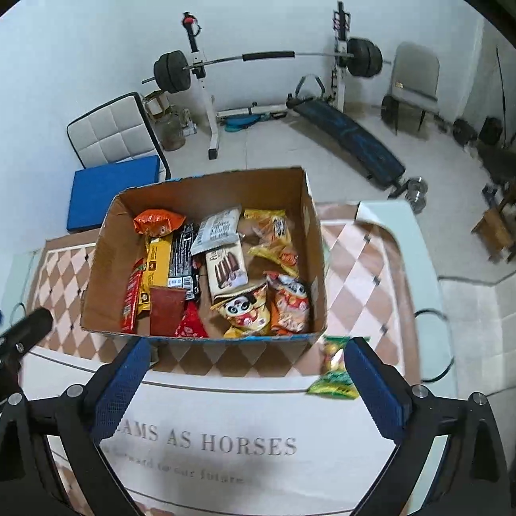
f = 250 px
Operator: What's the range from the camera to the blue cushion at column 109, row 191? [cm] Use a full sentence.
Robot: From the viewpoint of this photo, the blue cushion at column 109, row 191 is 86.5 cm away.
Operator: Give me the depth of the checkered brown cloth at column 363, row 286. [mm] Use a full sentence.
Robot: In camera coordinates, the checkered brown cloth at column 363, row 286 has a depth of 370 mm.
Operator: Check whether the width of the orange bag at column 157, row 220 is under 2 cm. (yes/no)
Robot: no
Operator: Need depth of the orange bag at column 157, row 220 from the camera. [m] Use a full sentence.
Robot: The distance between the lens and the orange bag at column 157, row 220 is 0.382 m.
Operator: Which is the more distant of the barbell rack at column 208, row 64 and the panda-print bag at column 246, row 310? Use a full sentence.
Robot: Of the barbell rack at column 208, row 64 and the panda-print bag at column 246, row 310, the one sitting further away is the barbell rack.
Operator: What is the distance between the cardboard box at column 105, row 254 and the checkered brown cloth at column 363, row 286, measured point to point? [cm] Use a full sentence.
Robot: Measured in 3D, the distance from the cardboard box at column 105, row 254 to the checkered brown cloth at column 363, row 286 is 43.4 cm.
